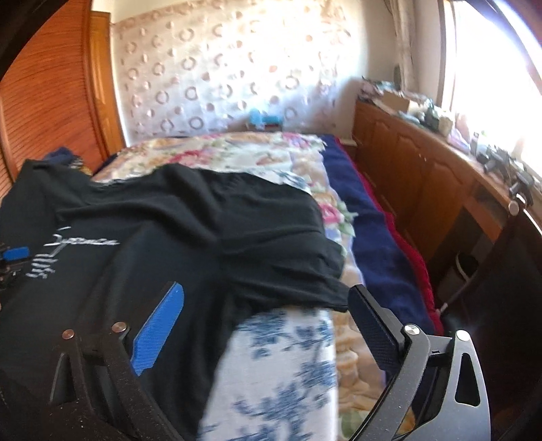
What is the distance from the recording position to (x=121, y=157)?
1044mm

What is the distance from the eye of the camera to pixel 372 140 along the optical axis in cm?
147.8

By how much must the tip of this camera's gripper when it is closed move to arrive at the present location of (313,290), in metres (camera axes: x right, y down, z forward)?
(0.038, 0.017, 0.034)

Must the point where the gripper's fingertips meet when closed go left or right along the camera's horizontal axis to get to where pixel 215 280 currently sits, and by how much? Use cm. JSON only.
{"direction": "left", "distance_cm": 4.3}

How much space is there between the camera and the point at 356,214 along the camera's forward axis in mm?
659

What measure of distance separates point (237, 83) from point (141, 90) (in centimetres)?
99.2

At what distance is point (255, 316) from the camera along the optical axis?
15.5 cm

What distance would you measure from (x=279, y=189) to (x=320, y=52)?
186.0 cm

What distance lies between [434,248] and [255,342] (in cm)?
114.3

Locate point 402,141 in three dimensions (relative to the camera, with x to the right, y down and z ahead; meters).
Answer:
(0.886, -0.536, 1.064)

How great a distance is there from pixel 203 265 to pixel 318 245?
0.370 feet

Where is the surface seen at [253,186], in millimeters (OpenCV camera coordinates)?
(-17, -54, 288)

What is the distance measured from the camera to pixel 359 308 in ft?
0.310

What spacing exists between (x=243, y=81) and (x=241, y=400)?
2.037m

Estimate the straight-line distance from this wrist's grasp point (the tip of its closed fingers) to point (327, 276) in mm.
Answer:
70

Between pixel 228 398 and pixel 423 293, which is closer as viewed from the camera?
pixel 228 398

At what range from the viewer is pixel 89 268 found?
0.575 ft

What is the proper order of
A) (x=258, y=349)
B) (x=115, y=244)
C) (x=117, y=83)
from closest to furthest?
(x=258, y=349), (x=115, y=244), (x=117, y=83)

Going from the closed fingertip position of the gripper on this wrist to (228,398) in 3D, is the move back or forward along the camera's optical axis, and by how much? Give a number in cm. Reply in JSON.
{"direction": "back", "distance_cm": 2.4}

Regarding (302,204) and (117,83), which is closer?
(302,204)

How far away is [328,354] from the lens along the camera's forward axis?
12.9 cm

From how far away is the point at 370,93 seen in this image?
4.558 ft

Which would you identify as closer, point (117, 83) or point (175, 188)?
point (175, 188)

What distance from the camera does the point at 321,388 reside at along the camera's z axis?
4.29 inches

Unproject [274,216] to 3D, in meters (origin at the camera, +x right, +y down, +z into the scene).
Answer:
(0.009, -0.009, 0.234)

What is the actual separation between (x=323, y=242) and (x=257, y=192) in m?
0.114

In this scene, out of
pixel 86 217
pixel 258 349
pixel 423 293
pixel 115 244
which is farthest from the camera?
pixel 423 293
